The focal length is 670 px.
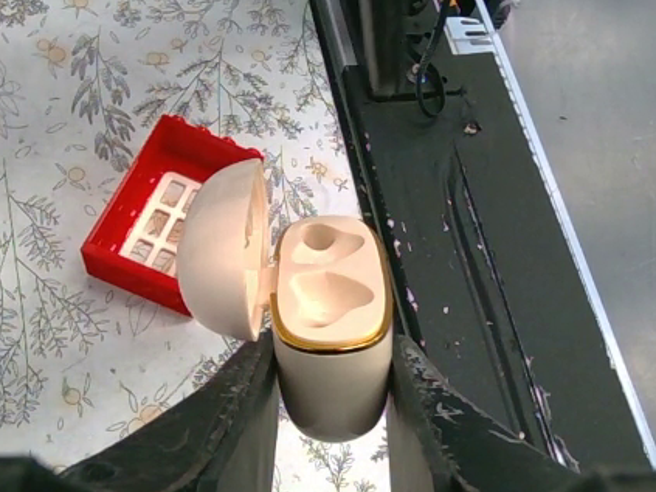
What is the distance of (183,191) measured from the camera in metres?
0.403

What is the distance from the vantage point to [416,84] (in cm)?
46.0

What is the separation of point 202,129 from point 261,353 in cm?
27.9

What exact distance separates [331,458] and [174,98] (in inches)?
9.61

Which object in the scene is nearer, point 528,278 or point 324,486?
point 324,486

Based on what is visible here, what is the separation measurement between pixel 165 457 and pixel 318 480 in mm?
286

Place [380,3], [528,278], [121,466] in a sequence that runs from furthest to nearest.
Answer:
[528,278] → [380,3] → [121,466]

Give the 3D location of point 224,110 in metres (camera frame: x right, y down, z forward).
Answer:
(-0.067, -0.087, 0.436)

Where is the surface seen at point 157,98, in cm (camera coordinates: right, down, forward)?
(-10.8, -9.4, 43.0)

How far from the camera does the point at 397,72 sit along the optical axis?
0.120 metres

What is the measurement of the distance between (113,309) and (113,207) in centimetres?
5.6

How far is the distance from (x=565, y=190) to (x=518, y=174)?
3.6 centimetres

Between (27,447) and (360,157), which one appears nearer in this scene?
(27,447)

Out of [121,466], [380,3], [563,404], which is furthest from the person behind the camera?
[563,404]

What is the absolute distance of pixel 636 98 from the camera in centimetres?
51.3

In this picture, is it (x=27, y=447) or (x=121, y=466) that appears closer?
(x=121, y=466)

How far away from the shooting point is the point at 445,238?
425 mm

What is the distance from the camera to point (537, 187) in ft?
1.489

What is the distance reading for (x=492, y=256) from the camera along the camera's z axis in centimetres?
42.4

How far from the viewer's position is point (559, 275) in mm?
427

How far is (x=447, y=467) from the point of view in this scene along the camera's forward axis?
0.076 meters

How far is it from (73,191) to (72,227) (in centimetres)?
2.3

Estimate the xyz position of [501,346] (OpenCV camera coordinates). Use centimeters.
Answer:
(10.5, 6.1, 39.9)
